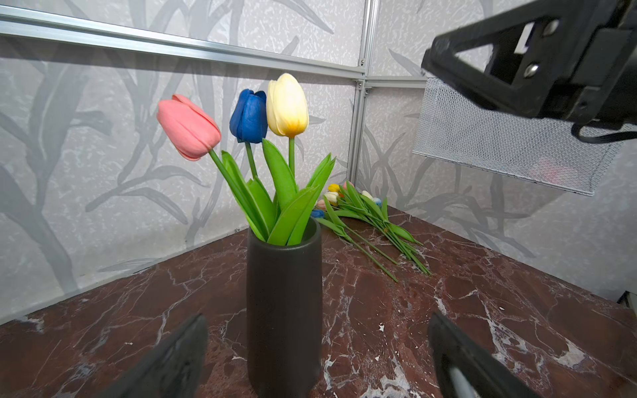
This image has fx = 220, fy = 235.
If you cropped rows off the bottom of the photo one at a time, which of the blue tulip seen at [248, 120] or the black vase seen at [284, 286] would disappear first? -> the black vase
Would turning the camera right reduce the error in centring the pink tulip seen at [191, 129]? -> no
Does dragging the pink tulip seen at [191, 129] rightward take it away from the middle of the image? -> no
